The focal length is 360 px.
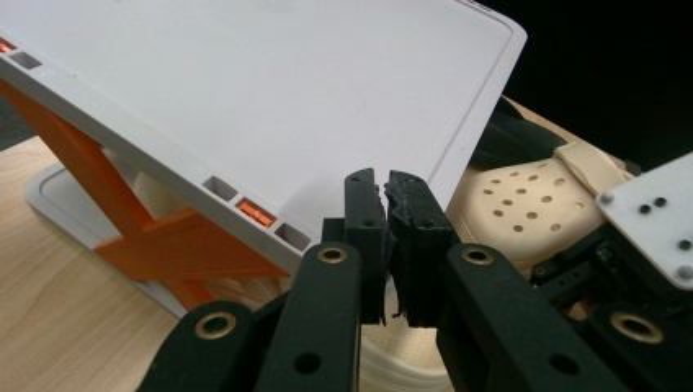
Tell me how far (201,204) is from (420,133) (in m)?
0.091

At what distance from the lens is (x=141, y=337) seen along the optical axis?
22.8 cm

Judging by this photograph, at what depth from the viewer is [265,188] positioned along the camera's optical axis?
0.380 feet

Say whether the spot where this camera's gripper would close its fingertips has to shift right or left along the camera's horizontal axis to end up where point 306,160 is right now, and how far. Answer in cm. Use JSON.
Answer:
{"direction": "left", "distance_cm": 2.4}

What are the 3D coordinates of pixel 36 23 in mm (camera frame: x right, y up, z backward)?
(-120, 67, -136)

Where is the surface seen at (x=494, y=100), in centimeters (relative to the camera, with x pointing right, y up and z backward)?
(7.3, 4.7, -17.4)

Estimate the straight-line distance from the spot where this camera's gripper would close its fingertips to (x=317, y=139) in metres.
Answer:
0.039

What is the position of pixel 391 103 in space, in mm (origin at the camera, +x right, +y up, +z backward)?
(20, 42, -159)

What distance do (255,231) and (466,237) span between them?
21.9cm

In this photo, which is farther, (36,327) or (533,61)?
(533,61)

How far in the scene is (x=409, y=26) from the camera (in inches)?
8.23

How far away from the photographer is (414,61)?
0.186 metres

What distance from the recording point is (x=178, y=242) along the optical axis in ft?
0.464

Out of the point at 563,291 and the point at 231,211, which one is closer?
the point at 231,211

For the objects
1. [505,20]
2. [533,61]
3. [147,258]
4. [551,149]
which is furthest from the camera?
[533,61]

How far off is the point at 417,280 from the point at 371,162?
63 millimetres

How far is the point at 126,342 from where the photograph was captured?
224 mm

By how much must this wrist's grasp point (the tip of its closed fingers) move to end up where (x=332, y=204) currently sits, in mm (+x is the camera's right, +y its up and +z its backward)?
(-15, -1, -6)

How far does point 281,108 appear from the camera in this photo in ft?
0.462

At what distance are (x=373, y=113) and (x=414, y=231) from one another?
86 mm

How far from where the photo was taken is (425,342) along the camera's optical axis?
0.269 meters

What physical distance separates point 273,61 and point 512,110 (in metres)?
0.379

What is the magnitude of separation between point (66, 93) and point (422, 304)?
4.99 inches

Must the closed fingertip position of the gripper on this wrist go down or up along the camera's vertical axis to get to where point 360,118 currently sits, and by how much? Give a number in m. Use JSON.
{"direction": "up", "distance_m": 0.034}

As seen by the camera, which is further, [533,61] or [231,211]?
[533,61]

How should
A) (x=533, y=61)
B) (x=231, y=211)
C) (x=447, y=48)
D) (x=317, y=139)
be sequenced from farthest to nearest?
(x=533, y=61) > (x=447, y=48) > (x=317, y=139) > (x=231, y=211)

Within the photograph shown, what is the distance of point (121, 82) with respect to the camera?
0.420 feet
